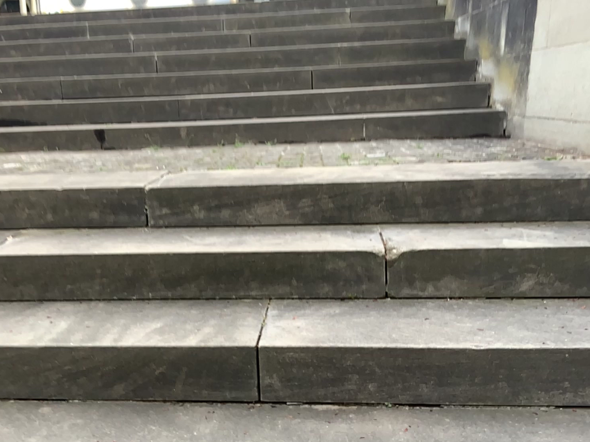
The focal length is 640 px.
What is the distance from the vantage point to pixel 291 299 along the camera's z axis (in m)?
1.77

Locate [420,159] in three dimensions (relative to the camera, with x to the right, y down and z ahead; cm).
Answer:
(60, -30, 312)

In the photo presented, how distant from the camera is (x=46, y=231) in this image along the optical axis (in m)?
2.25

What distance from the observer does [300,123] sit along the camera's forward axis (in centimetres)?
382

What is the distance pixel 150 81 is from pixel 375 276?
3.18 metres

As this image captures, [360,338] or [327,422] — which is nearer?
[327,422]

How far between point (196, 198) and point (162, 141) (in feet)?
5.64

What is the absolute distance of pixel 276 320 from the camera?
5.56 ft

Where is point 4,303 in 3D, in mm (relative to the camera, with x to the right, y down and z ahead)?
(-841, 238, 1813)

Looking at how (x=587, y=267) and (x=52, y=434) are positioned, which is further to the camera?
(x=587, y=267)

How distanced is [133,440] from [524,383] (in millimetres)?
908

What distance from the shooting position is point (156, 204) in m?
2.17

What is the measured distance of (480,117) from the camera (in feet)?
11.9

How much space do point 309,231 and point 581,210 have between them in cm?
84

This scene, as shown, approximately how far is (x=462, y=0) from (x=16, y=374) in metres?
3.89

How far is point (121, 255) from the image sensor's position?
203 cm

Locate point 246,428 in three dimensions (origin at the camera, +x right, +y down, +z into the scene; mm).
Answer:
(-110, 472, 1465)

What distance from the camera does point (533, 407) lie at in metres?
1.53

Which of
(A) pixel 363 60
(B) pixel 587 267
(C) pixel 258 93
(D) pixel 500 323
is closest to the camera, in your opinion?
(D) pixel 500 323

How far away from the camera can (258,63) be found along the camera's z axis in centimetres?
458

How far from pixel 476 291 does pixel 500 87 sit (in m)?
2.04

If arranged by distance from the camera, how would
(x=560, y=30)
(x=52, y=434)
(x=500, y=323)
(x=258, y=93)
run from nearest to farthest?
(x=52, y=434), (x=500, y=323), (x=560, y=30), (x=258, y=93)

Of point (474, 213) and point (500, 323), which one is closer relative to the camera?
point (500, 323)
